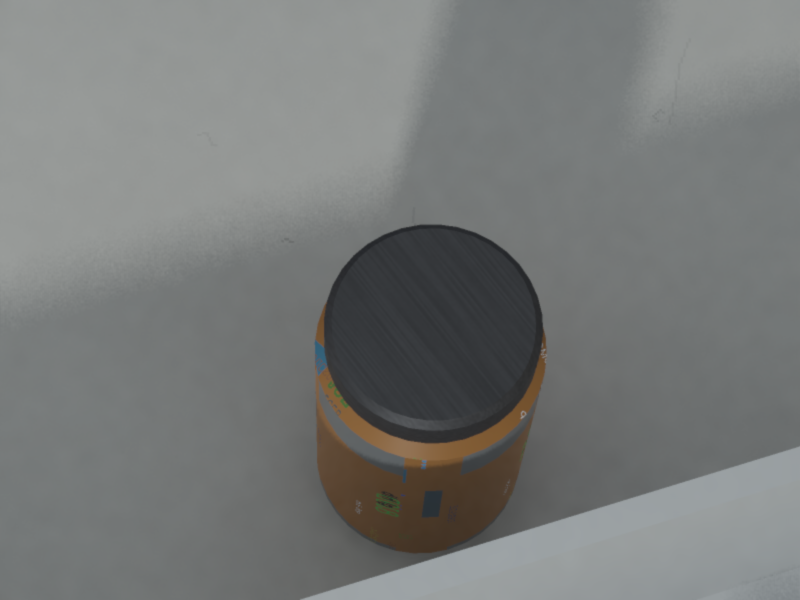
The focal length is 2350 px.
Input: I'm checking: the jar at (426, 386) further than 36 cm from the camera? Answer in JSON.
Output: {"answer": true}
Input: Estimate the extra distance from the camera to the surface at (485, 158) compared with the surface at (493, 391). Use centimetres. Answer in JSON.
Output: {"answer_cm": 15.5}
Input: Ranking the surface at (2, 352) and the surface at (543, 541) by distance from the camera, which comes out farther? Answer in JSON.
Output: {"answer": "surface at (2, 352)"}
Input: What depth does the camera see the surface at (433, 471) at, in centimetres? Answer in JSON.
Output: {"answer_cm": 61.5}
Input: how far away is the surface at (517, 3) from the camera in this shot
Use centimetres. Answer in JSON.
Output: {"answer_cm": 76.7}
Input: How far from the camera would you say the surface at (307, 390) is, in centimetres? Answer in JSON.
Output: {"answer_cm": 71.8}
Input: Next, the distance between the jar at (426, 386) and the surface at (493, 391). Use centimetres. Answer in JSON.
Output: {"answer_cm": 1.7}
